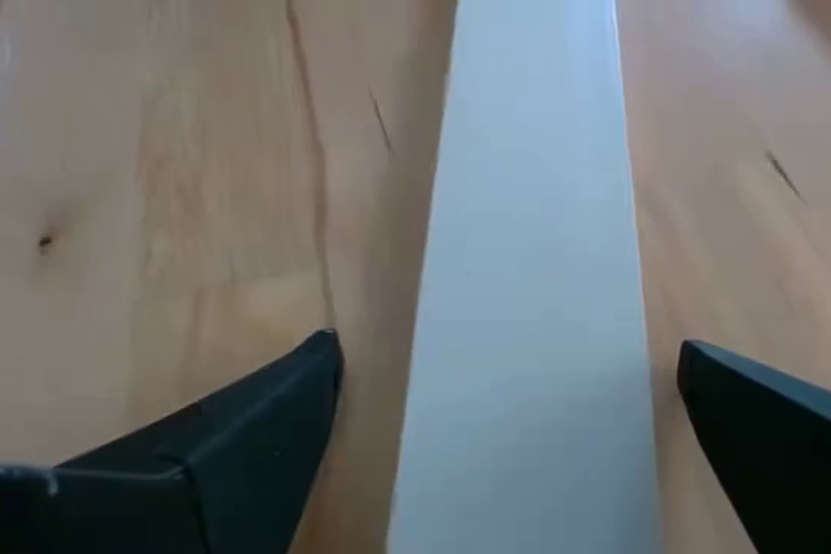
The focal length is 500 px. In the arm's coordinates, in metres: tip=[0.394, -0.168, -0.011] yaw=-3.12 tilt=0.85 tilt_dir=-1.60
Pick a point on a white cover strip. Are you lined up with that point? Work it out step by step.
White cover strip: pixel (530, 293)
Spot straight below the gripper: (514, 363)
Gap right in the picture ≈ 0.003 m
Gap up in the picture ≈ 0.014 m
Picture right, in the arm's axes = (cos(yaw), sin(yaw)) = (cos(-3.12), sin(-3.12)) = (-1.000, -0.022)
Picture up, in the arm's axes = (-sin(yaw), cos(yaw)) = (0.022, -1.000)
Move = gap right × picture right + gap up × picture up = 0.003 × (-1.000, -0.022) + 0.014 × (0.022, -1.000) = (-0.003, -0.014) m
Target = tip + move = (0.394, -0.168) + (-0.003, -0.014) = (0.391, -0.182) m
Distance to move = √((-0.003)² + (-0.014)²) = 0.014 m
Lined up (within 0.02 m)? 0.014 < 0.02, so yes
